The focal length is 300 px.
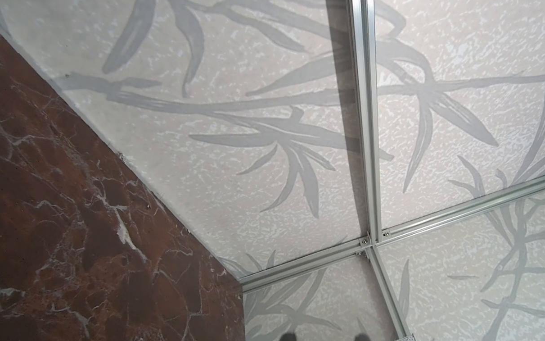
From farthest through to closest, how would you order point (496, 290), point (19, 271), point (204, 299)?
point (496, 290)
point (204, 299)
point (19, 271)

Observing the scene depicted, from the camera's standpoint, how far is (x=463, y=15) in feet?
1.414

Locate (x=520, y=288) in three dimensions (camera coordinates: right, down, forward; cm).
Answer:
(60.9, 27.0, 63.6)

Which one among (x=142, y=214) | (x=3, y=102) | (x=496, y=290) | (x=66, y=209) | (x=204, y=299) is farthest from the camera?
(x=496, y=290)

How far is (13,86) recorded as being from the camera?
0.358 metres

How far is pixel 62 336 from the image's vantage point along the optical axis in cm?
31.8

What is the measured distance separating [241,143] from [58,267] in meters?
0.296

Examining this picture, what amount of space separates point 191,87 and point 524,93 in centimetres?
63.6

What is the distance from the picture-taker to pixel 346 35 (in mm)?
440

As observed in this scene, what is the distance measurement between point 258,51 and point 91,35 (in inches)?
7.73

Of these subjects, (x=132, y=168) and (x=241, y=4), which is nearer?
(x=241, y=4)

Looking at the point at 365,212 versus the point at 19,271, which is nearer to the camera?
the point at 19,271

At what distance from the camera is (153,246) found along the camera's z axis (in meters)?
0.498

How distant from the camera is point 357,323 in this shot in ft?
2.364

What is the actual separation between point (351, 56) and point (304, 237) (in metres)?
0.476

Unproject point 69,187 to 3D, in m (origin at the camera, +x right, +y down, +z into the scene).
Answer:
(-0.217, 0.018, 0.384)

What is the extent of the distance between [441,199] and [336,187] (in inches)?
12.94

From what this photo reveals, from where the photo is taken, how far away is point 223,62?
453 millimetres

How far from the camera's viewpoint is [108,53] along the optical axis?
42.9cm

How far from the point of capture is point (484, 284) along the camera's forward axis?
0.669 meters

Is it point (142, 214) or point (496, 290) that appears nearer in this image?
point (142, 214)

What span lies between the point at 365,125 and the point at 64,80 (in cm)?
42.5

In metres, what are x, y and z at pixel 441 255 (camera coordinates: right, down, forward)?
(0.460, 0.216, 0.745)
